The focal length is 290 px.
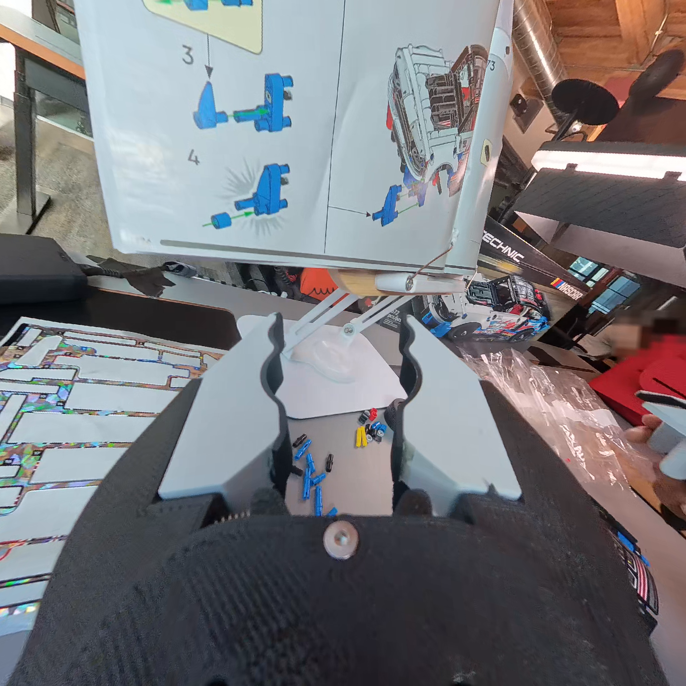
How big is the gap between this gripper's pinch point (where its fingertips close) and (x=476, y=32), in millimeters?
205

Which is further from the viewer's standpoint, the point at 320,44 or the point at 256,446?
the point at 320,44

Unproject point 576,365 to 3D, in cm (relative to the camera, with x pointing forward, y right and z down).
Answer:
(125.7, 102.1, 9.9)

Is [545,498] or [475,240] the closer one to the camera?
[545,498]

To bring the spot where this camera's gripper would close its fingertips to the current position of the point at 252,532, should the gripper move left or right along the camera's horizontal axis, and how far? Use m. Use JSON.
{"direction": "left", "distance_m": 0.016}

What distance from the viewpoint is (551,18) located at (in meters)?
3.255

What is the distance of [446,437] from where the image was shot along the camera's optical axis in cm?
7.3

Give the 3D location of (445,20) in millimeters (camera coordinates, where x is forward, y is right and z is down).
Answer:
(161, 57, -180)

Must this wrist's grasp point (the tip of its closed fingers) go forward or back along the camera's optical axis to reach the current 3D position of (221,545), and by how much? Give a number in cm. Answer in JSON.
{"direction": "back", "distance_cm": 10.3}

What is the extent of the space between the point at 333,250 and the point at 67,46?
1.723m

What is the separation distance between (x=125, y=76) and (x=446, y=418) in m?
0.150

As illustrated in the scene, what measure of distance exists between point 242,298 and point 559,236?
66.4 centimetres

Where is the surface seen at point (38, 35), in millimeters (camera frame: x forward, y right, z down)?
(967, -1024, -1031)

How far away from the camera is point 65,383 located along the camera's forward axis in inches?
7.94

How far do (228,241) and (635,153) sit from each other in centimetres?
54.8

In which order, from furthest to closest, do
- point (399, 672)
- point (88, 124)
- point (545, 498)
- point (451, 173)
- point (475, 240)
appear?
point (88, 124) > point (475, 240) > point (451, 173) > point (545, 498) > point (399, 672)

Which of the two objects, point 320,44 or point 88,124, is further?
point 88,124

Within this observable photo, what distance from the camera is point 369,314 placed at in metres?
0.425

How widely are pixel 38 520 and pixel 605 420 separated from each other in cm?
82.5

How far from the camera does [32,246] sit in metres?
0.249

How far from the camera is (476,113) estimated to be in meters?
0.217

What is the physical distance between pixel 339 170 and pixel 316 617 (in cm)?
16.2

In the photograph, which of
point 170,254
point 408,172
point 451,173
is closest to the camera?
point 170,254

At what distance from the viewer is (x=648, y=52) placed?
9.724ft

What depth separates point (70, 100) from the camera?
0.995 metres

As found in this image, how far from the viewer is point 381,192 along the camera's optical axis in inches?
6.43

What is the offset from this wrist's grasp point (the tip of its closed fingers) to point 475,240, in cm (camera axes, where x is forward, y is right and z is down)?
(13.7, 13.4, -8.9)
